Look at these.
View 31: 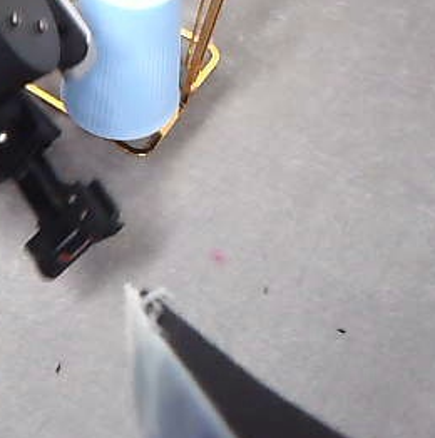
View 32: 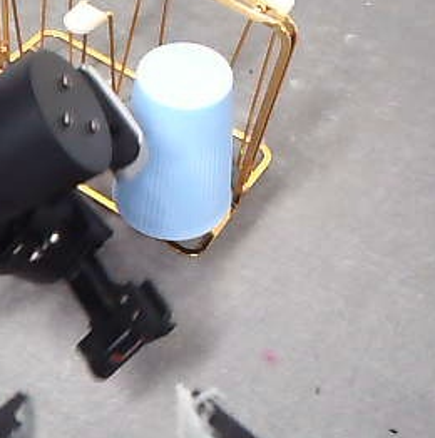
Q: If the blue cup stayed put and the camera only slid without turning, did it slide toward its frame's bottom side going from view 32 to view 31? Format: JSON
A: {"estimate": "yes"}
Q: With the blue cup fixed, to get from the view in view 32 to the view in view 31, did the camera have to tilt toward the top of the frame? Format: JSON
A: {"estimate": "no"}
